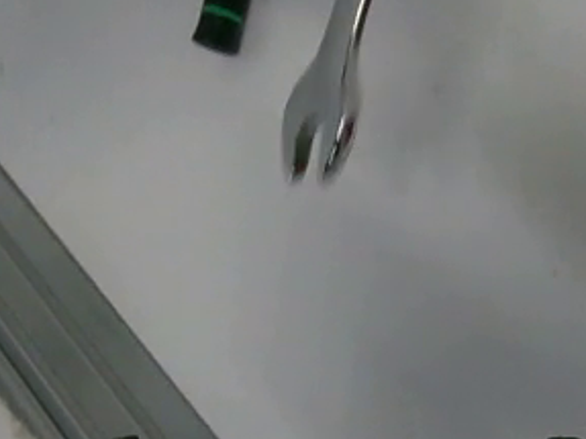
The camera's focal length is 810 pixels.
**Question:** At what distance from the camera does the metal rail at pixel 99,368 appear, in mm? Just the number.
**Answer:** 369

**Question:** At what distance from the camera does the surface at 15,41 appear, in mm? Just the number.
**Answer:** 411

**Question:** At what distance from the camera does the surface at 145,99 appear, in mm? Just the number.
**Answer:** 361

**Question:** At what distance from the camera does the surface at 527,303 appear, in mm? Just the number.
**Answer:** 260

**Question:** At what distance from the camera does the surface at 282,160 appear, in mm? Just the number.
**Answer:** 318

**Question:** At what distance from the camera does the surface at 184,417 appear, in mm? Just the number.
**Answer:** 338

